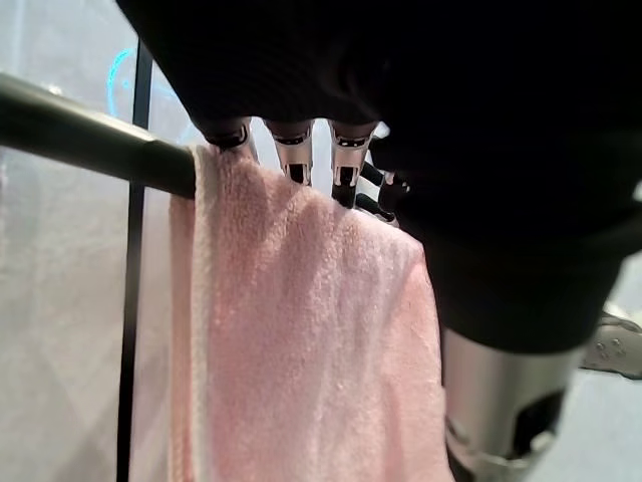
Measured in 3D, the distance from pixel column 275, row 185 to pixel column 240, row 324 is 6.3 centimeters.
From the viewpoint of this photo, pixel column 296, row 239 is 15.0 centimeters away.
From the lens, pixel column 131, row 141 is about 7.9 centimeters away.
Comparing pixel column 59, row 190 with pixel column 477, row 267, the object at greater depth is pixel column 59, row 190.
The distance separating pixel column 296, row 239 and pixel column 131, row 141 is roughly 8.2 centimeters.
The z-distance from the camera to pixel column 275, row 185 is 13.9 centimeters.
The z-distance from the camera to pixel column 240, row 324 is 13.4 centimeters.
